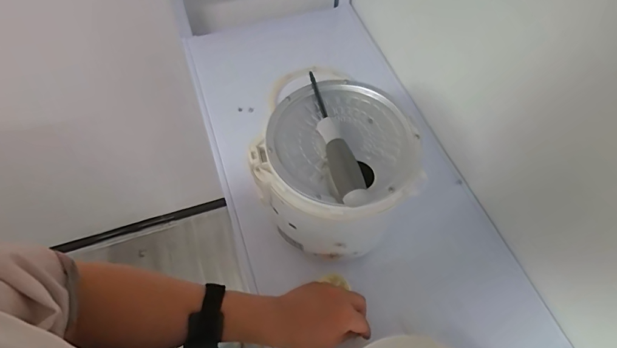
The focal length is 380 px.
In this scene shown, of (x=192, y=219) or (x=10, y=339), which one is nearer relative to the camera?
(x=10, y=339)

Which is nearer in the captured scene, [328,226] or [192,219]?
[328,226]

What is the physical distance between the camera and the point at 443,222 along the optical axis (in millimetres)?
585

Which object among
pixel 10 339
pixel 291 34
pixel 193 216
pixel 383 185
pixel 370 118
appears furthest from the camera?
pixel 193 216

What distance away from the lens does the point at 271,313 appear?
17.27 inches

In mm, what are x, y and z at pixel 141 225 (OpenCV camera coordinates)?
(-694, 213, 1577)

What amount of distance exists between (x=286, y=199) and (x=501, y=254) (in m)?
0.364

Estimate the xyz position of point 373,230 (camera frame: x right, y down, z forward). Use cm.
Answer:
(9.7, 8.5, 56.8)

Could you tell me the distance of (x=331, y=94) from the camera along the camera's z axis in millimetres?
506

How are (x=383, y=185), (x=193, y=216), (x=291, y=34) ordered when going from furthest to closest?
(x=193, y=216)
(x=291, y=34)
(x=383, y=185)

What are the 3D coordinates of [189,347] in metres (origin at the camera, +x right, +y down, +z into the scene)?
(-0.133, 0.193, 0.425)

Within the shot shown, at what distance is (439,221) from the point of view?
585mm

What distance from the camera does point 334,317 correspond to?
1.475 feet

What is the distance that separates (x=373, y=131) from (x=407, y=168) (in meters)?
0.069

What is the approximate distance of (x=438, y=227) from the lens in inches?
22.78

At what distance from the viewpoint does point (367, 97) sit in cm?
50.7

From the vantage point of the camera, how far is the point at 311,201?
43.2 centimetres

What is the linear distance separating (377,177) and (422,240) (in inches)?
7.21

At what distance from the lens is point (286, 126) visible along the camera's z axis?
474 mm

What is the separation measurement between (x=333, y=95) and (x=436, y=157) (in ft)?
0.863

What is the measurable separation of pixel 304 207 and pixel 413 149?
14.7 cm

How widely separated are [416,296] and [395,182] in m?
0.202

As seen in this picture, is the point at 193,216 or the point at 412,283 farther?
the point at 193,216
